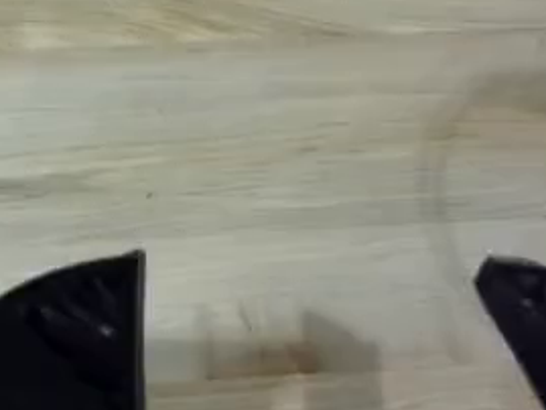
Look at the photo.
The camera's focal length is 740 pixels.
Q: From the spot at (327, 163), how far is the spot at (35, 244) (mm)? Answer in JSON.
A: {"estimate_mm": 202}
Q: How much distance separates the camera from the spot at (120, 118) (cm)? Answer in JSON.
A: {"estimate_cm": 50}
